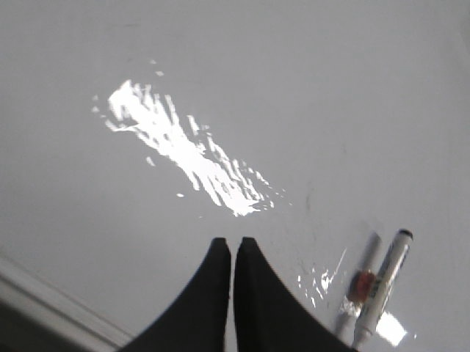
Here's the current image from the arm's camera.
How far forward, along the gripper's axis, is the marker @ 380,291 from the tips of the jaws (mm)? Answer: About 157 millimetres along the axis.
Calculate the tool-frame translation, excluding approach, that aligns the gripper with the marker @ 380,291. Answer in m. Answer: Move 0.128 metres to the right and 0.144 metres down.
